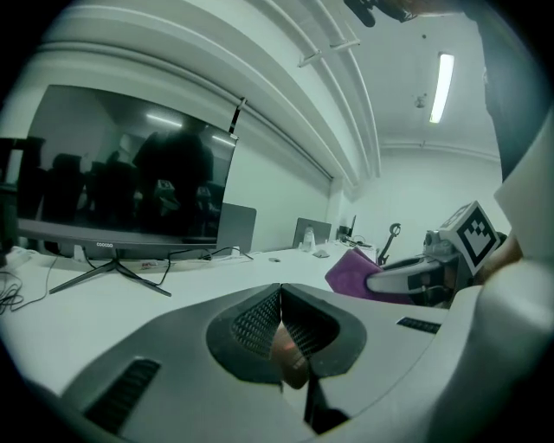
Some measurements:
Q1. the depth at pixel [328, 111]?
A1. Along the camera's viewing axis, pixel [328, 111] is 43.8 in out.

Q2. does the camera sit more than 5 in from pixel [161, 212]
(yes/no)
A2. Yes.

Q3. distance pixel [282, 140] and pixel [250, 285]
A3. The estimated distance from pixel [250, 285] to pixel [282, 140] is 47.4 in.

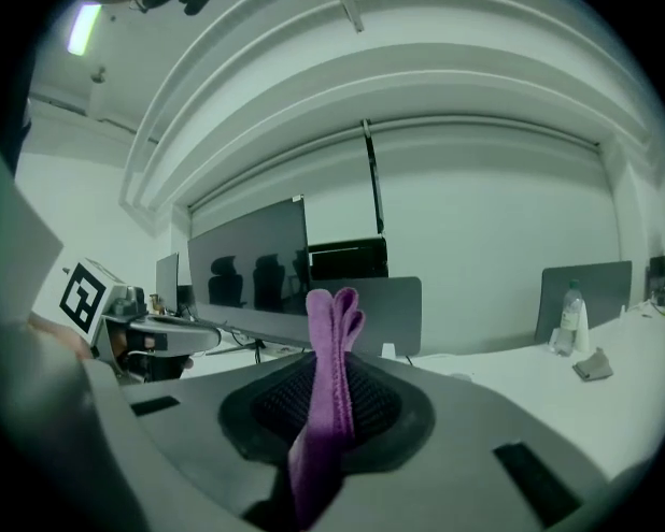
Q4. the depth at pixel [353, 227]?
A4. Along the camera's viewing axis, pixel [353, 227] is 29.9 in out.

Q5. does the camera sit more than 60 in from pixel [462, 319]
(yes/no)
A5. No.

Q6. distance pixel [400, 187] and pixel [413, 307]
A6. The estimated distance from pixel [413, 307] to pixel [400, 187] is 21.6 in.

